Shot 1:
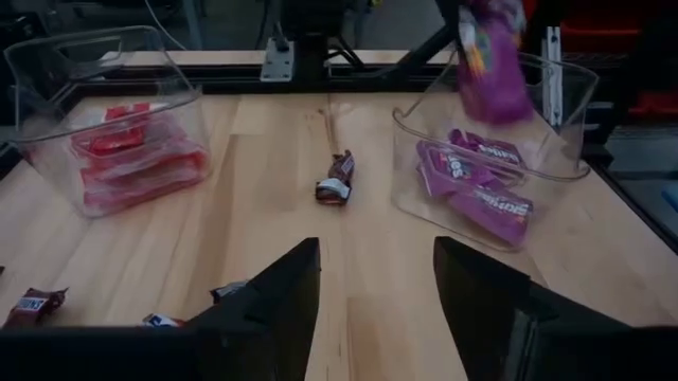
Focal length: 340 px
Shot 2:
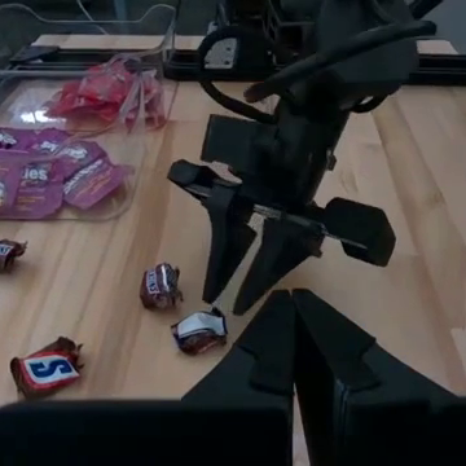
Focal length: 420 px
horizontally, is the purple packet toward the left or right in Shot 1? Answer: Right
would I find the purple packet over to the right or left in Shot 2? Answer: Left
